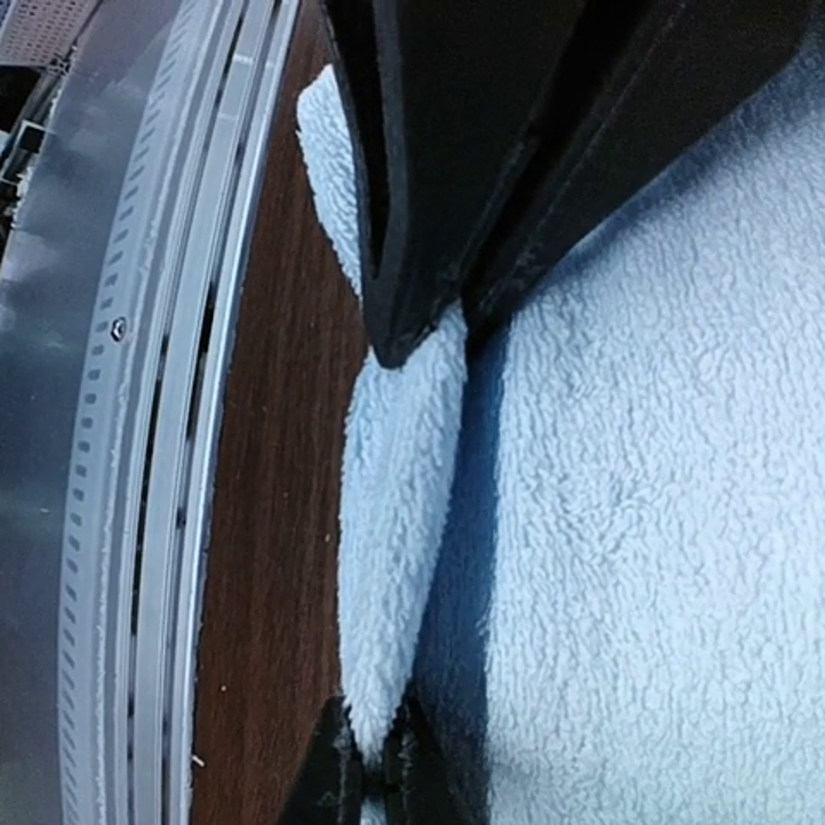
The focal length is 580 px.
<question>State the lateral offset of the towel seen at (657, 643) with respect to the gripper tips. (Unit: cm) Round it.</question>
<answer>4 centimetres right, roughly.</answer>
